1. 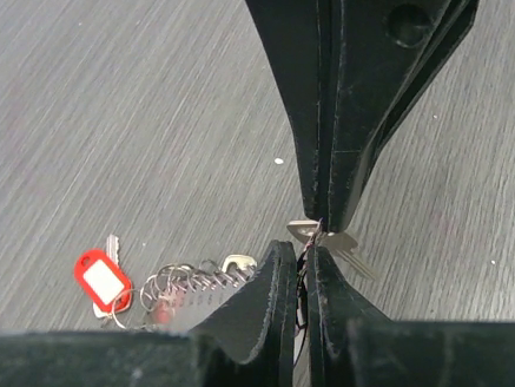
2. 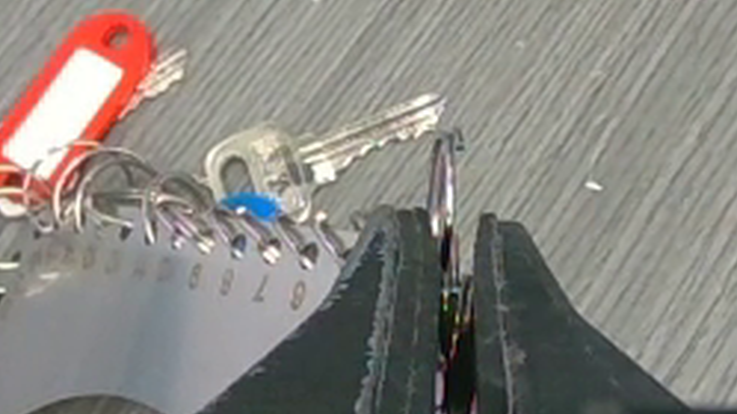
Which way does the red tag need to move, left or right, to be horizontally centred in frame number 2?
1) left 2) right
2

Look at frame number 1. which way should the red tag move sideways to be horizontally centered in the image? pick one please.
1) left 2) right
2

